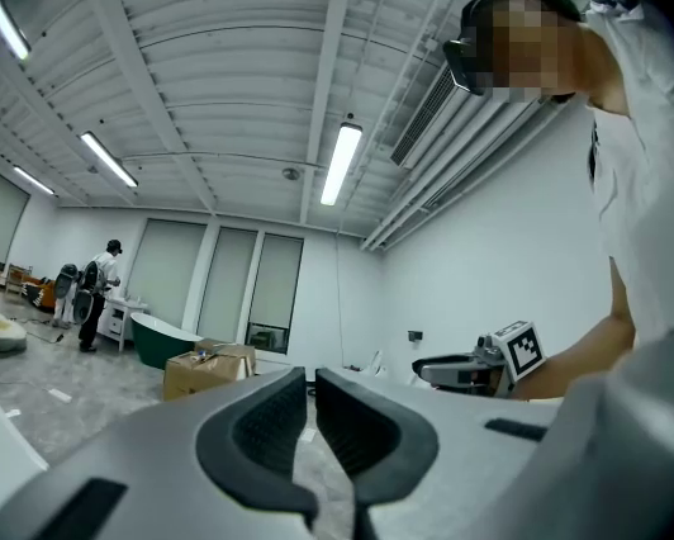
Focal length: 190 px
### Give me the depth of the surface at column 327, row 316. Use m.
3.2 m.

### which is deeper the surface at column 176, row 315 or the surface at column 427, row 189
The surface at column 176, row 315.

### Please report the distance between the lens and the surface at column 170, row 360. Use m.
1.3 m.

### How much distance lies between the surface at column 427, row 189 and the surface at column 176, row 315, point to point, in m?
4.2 m.

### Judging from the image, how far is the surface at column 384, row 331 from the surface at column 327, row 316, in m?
1.0 m.

